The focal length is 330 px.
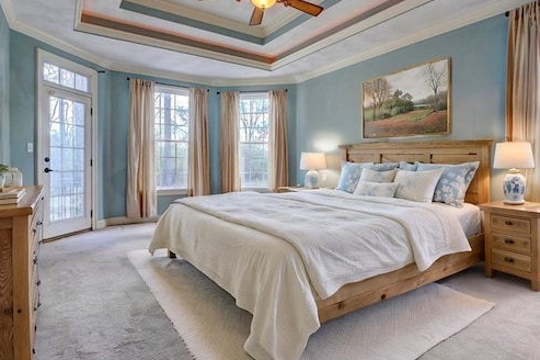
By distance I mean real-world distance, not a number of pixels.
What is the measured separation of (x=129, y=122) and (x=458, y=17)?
5.10m

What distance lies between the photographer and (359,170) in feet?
14.0

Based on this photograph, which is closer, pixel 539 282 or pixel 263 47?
pixel 539 282

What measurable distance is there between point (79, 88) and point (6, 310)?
13.9 ft

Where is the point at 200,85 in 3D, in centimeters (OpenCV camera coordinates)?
(-131, -184, 632)

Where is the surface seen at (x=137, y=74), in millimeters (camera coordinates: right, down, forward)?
(-2282, -1845, 5751)

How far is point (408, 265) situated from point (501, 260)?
1.17m

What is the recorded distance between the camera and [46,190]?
180 inches

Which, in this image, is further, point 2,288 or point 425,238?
point 425,238

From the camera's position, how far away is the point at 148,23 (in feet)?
14.3

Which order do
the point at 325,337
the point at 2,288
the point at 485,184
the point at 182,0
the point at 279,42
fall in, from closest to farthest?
1. the point at 2,288
2. the point at 325,337
3. the point at 485,184
4. the point at 182,0
5. the point at 279,42

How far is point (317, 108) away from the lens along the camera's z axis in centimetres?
583

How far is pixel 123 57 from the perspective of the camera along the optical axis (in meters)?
5.14

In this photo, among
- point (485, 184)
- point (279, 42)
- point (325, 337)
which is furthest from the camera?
point (279, 42)

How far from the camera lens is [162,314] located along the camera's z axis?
2.49 m

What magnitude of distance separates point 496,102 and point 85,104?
556 centimetres

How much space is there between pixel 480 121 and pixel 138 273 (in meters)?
3.94

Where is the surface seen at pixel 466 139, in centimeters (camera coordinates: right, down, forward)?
(221, -45, 351)

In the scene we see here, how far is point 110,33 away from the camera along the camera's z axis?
13.8 ft

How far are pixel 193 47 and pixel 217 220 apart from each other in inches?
124

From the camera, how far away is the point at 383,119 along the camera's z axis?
4.51 m

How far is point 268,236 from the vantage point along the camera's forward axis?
7.00ft
